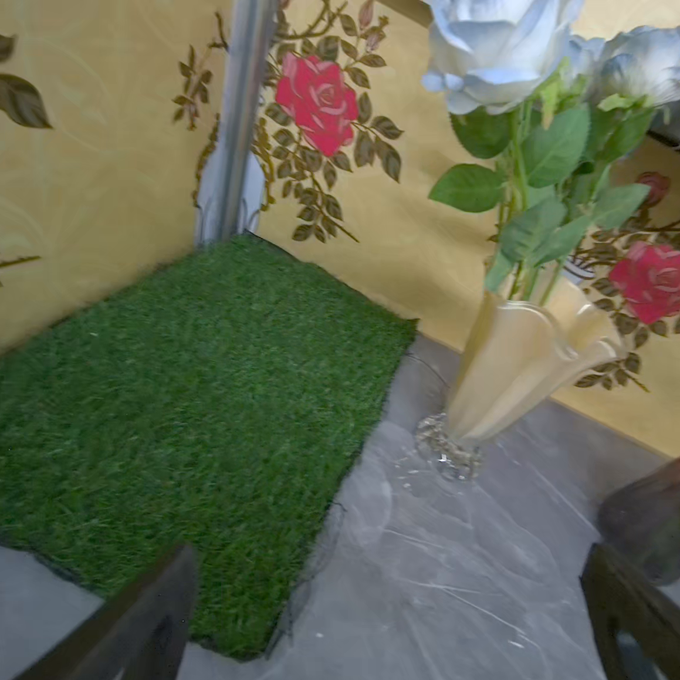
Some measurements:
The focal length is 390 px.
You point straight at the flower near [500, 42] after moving 52 mm to the right and 120 mm up.
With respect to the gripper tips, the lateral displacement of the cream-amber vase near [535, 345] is 131 mm to the right.
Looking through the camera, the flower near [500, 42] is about 174 mm away.
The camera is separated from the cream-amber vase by 340 mm.
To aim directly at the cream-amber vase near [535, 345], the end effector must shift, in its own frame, down.
